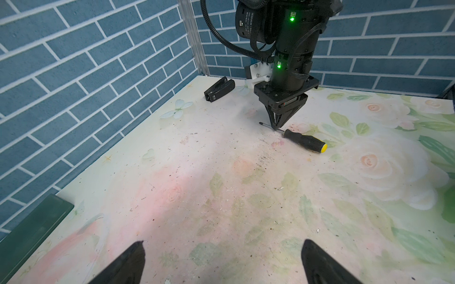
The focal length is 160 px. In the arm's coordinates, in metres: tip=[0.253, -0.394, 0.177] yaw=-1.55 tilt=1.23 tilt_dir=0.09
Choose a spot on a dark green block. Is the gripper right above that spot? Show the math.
Dark green block: at (52, 215)
Going straight down, the gripper lands at: (246, 282)
Offset right in the image ≈ -0.405 m
Offset up in the image ≈ 0.122 m
Image right, in the arm's axes = (cos(yaw), sin(yaw)) = (cos(-1.55), sin(-1.55)) = (0.021, -1.000)
Image up, in the arm's axes = (-sin(yaw), cos(yaw)) = (1.000, 0.021)
Move = offset right * image right + offset up * image up = -0.405 * (0.021, -1.000) + 0.122 * (1.000, 0.021) = (0.113, 0.408) m
New position = tip + move = (0.253, -0.394) + (0.113, 0.408) = (0.366, 0.014) m
Length of the move = sqrt(0.113^2 + 0.408^2) = 0.423 m
Lined up (within 0.02 m)? 0.423 >= 0.02, so no
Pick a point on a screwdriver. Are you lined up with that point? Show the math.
Screwdriver: at (310, 142)
Going straight down, the gripper lands at: (246, 282)
Offset right in the image ≈ 0.148 m
Offset up in the image ≈ 0.192 m
Image right, in the arm's axes = (cos(yaw), sin(yaw)) = (cos(-1.55), sin(-1.55)) = (0.021, -1.000)
Image up, in the arm's axes = (-sin(yaw), cos(yaw)) = (1.000, 0.021)
Move = offset right * image right + offset up * image up = 0.148 * (0.021, -1.000) + 0.192 * (1.000, 0.021) = (0.195, -0.144) m
New position = tip + move = (0.253, -0.394) + (0.195, -0.144) = (0.448, -0.538) m
Length of the move = sqrt(0.195^2 + (-0.144)^2) = 0.242 m
Lined up (within 0.02 m)? 0.242 >= 0.02, so no
